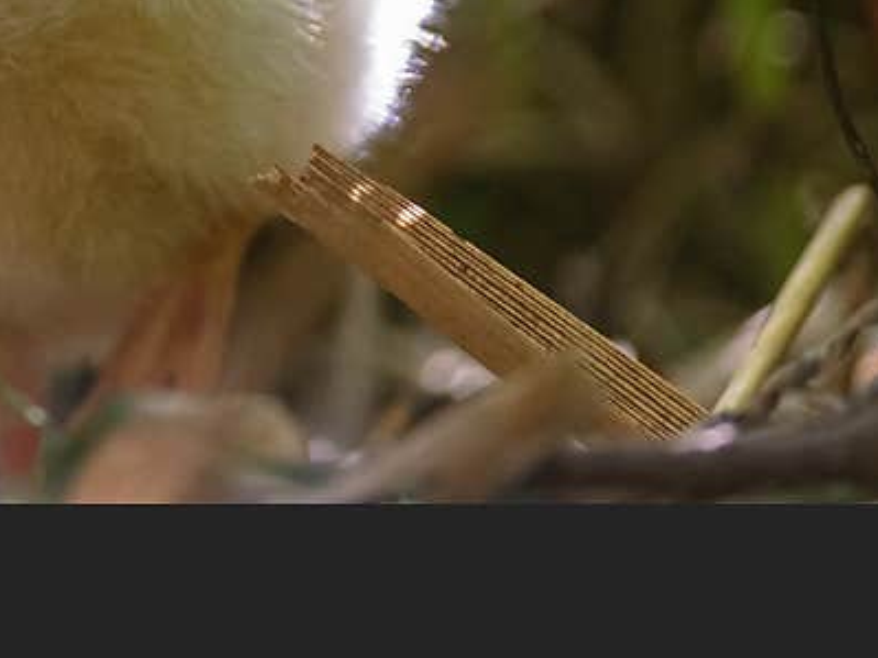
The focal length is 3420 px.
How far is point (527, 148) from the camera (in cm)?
42.7
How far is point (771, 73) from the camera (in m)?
0.401
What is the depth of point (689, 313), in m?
0.408
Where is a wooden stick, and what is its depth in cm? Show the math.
Location: (467, 289)
Endpoints: (269, 170), (692, 425)
Size in the image = sqrt((692 - 269)**2 + (425 - 170)**2) = 494 px
Actual size ~ 4.2 cm
Distance = focal length * actual size / size in the image = 3420 * 4.2 / 494 = 29.1 cm
